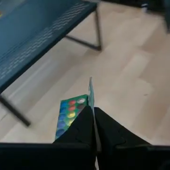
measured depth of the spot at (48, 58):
52.6 cm
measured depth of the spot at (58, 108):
40.5 cm
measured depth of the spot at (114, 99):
39.7 cm
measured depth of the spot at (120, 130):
7.1 cm
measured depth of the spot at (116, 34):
54.7 cm
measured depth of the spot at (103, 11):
64.5 cm
